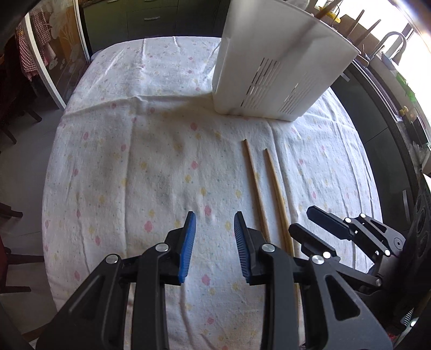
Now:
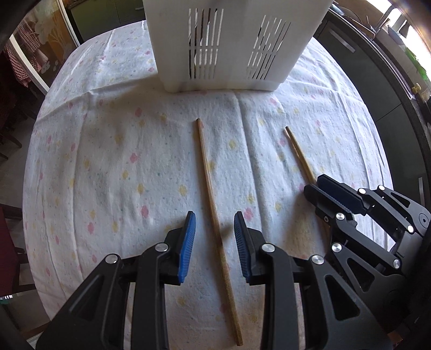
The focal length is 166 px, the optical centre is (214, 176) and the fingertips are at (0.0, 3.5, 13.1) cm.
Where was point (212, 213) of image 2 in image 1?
[261, 212]
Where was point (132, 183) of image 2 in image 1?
[195, 186]
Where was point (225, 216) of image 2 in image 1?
[268, 213]
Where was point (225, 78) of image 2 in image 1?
[265, 110]
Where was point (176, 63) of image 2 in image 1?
[234, 93]
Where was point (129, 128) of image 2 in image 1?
[187, 139]
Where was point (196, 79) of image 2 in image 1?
[244, 108]
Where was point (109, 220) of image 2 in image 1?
[171, 219]
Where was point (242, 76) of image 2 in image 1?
[277, 109]
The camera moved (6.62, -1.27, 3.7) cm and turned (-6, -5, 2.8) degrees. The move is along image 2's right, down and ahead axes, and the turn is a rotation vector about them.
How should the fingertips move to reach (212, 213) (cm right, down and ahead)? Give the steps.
In image 1: (261, 212)
Lens distortion: small
With the camera's turn undone = (261, 212) rotated by (6, 5, -2.8) degrees = (277, 192)
Shift in x = 277 - 212 = 65 px
Pixels from centre = 277 - 214 = 63 px
Depth = (focal length · move right - pixels from centre · move ahead) / shift = (166 · 6.62 - 63 · 3.7) / 65 = (1098.92 - 233.1) / 65 = 865.82 / 65 = 13.3 cm
Right of the camera = (x - centre x) · depth / focal length = (212 - 214) · 13.3 / 166 = -0.2 cm
Down from the camera = (y - centre y) · depth / focal length = (213 - 176) · 13.3 / 166 = 3.0 cm
Offset = (right, down, depth) - fingertips = (-0.2, 3.0, 13.3) - (0.0, 3.5, 13.1) = (-0.2, -0.5, 0.2) cm
Between the fingers? yes
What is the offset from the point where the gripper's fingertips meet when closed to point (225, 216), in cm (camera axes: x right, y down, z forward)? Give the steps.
In image 1: (268, 213)
Lens distortion: small
With the camera's turn undone = (268, 213) rotated by (6, 5, -2.8) degrees = (285, 193)
Shift in x = 285 - 225 = 60 px
Pixels from centre = 285 - 214 = 71 px
Depth = (focal length · move right - pixels from centre · move ahead) / shift = (166 · 6.62 - 71 · 3.7) / 60 = (1098.92 - 262.7) / 60 = 836.22 / 60 = 13.9 cm
Right of the camera = (x - centre x) · depth / focal length = (225 - 214) · 13.9 / 166 = 0.9 cm
Down from the camera = (y - centre y) · depth / focal length = (216 - 176) · 13.9 / 166 = 3.3 cm
Offset = (right, down, depth) - fingertips = (0.9, 3.3, 13.9) - (0.0, 3.5, 13.1) = (0.9, -0.2, 0.8) cm
Between the fingers? maybe
